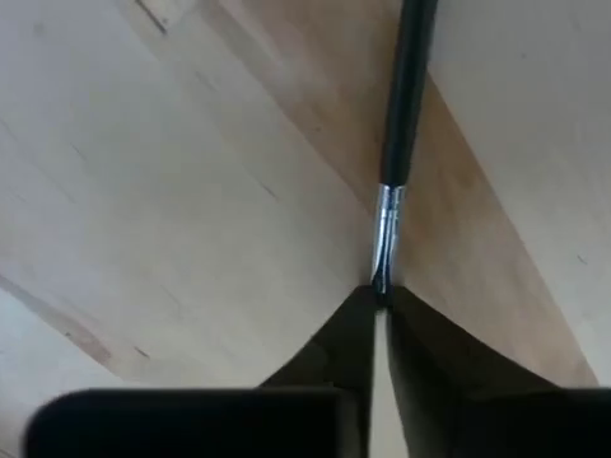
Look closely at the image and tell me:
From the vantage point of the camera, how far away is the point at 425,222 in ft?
0.285

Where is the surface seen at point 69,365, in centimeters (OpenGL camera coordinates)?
(-7.2, -4.2, -13.2)

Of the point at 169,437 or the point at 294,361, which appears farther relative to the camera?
the point at 294,361

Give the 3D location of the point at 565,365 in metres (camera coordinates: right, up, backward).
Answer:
(0.068, -0.036, -0.100)

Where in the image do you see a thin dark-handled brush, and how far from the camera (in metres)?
(397, 115), 0.074 metres

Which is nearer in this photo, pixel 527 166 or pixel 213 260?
pixel 527 166

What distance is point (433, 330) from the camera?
0.076m

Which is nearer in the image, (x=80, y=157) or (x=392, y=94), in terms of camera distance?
(x=392, y=94)

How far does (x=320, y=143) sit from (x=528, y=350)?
0.244ft

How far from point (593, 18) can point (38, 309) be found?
0.479 ft

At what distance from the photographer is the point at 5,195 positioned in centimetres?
10.3

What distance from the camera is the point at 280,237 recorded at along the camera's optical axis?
0.312 feet

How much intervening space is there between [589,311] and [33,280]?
0.463 feet

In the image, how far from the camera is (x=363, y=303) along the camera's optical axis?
91mm

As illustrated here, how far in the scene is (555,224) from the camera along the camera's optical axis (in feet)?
0.268

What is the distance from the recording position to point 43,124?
0.091 metres

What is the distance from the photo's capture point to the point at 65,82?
0.085 m
